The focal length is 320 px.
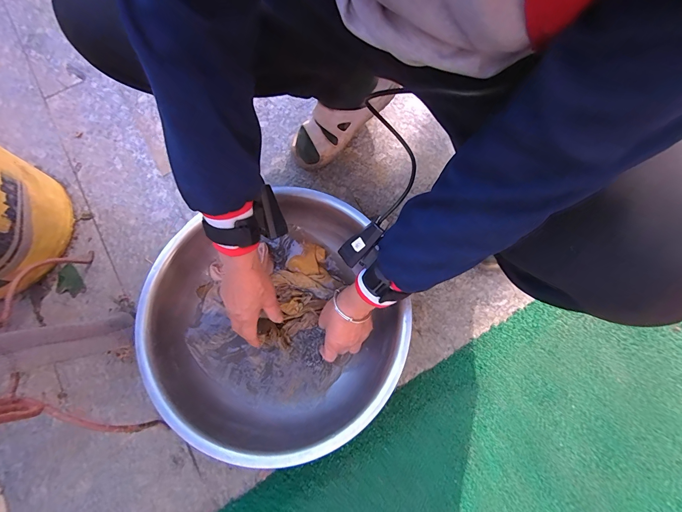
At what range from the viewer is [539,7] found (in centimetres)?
19.5

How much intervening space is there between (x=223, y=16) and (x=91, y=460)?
648mm

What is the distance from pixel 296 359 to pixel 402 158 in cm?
42.0

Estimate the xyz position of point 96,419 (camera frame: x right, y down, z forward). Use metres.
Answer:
(-0.400, 0.266, 0.530)

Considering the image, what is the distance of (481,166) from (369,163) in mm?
407

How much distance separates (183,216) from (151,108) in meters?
0.258

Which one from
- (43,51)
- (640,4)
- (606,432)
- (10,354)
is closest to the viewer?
(640,4)

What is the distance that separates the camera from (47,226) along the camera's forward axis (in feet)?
1.830

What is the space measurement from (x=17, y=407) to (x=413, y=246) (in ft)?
1.644

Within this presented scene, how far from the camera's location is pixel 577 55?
0.177 metres

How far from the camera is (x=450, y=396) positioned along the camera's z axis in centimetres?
49.7

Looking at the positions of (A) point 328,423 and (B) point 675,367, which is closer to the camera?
(A) point 328,423

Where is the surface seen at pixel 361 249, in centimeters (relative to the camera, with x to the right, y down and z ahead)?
(2.5, -0.8, 40.0)

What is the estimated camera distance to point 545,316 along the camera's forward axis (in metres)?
0.535

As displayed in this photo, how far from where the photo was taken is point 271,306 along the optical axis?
45.1 cm

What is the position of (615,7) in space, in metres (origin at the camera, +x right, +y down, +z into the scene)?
(0.135, -0.122, 0.160)

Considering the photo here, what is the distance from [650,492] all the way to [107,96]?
1.156m

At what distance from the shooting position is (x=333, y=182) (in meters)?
0.625

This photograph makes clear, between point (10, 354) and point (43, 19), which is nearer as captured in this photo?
point (10, 354)

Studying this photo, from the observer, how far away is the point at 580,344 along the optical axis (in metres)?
0.507

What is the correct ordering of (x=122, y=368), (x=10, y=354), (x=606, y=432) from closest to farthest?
(x=10, y=354) → (x=606, y=432) → (x=122, y=368)

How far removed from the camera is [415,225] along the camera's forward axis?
1.023ft

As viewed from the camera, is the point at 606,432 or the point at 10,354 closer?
the point at 10,354
